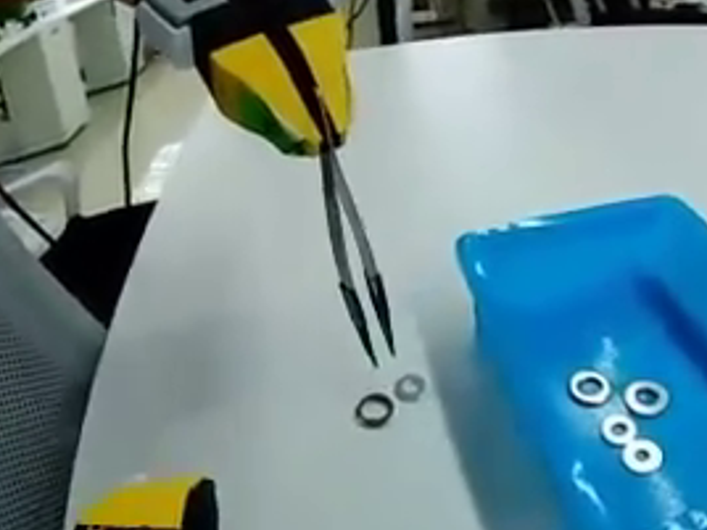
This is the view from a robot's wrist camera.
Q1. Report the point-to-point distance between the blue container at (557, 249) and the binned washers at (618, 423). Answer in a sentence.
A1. It's about 3.7 in.

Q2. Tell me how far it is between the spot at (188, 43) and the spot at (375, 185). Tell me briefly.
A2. About 9.7 in, straight-line.

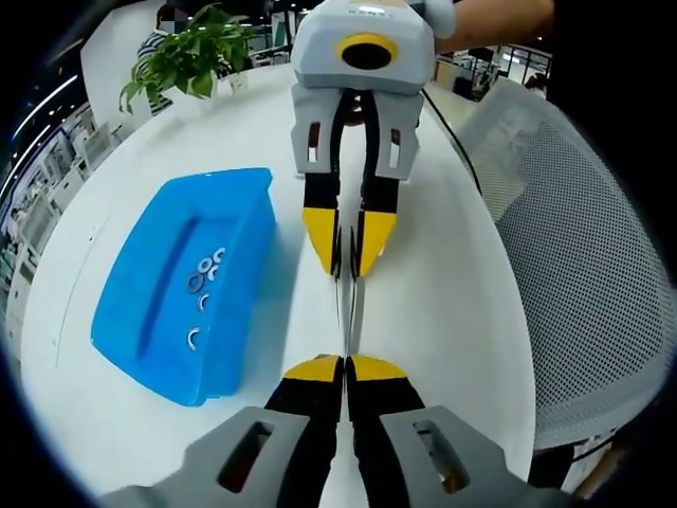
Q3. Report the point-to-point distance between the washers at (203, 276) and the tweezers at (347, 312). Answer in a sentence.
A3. It's about 4.7 in.

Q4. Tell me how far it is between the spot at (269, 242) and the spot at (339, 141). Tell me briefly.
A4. About 3.9 in, straight-line.

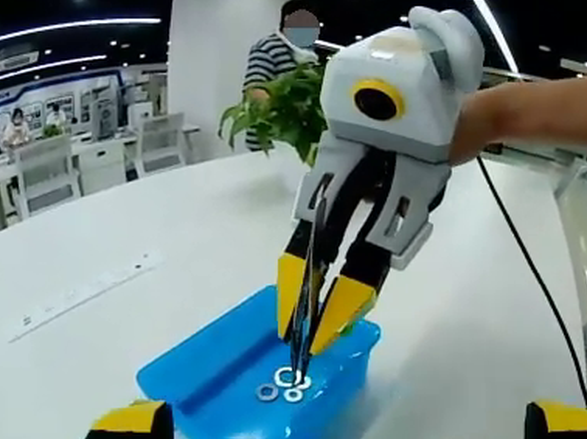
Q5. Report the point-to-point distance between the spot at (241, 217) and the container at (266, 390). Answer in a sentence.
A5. It's about 16.8 in.

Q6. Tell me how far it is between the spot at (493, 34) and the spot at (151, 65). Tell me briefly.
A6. About 216.7 in, straight-line.

